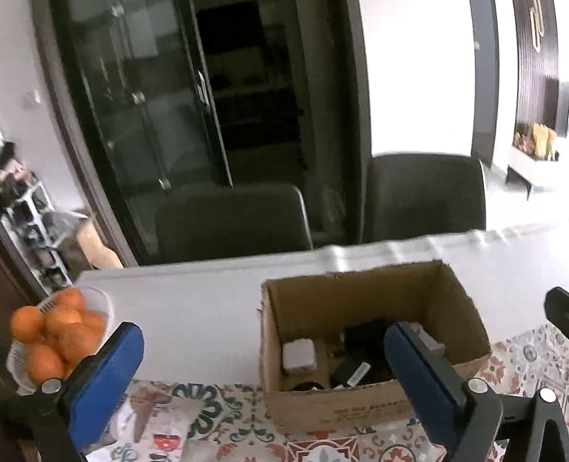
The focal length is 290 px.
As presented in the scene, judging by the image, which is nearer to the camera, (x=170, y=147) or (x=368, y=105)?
(x=368, y=105)

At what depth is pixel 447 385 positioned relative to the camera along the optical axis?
6.9cm

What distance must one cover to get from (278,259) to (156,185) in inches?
47.97

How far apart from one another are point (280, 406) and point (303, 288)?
0.481 feet

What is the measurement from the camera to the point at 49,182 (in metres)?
1.34

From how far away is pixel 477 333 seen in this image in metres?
0.25

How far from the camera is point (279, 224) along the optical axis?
2.126ft

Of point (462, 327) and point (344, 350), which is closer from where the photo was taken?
point (462, 327)

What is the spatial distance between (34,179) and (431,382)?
6.509ft

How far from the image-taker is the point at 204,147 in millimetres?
1429

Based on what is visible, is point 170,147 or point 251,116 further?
point 251,116

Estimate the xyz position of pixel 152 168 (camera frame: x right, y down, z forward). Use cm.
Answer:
(-72.6, -35.2, 148.9)

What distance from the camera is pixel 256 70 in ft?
4.81

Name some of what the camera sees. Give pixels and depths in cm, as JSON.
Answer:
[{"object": "white square adapter", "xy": [299, 355], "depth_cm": 37.7}, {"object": "open cardboard box", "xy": [368, 404], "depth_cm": 24.8}]

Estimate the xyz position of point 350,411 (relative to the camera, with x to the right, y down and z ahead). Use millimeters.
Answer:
(71, 185, 257)

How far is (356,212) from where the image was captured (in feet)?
5.47

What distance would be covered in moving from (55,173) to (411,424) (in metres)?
1.92

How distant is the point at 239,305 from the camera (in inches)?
20.46
